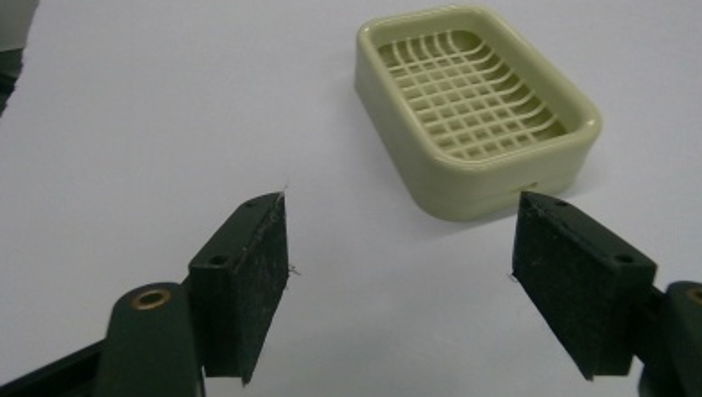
1. Judging from the image, how far is pixel (151, 272) from pixel (556, 274) (cm)? Format: JSON
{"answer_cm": 15.3}
2. Determine the distance from pixel (325, 303) to pixel (532, 172). I need it in cm. Format: JSON
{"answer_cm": 10.3}
3. Seen from the camera, which is farther off, pixel (556, 274) or pixel (421, 2)? Format: JSON
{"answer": "pixel (421, 2)"}
4. Does the camera see pixel (532, 172) from a shorter distance than pixel (271, 185)? Format: JSON
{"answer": true}
5. How far apart are pixel (271, 185) and pixel (27, 67) in real space, point to point (cm)? Format: JSON
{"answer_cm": 20.1}
6. Need to know the nearer one: pixel (27, 67) or pixel (325, 303). Format: JSON
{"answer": "pixel (325, 303)"}
7. Can you tell how far pixel (151, 272) is from the camera (cm)? Format: JSON
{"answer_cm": 16.5}
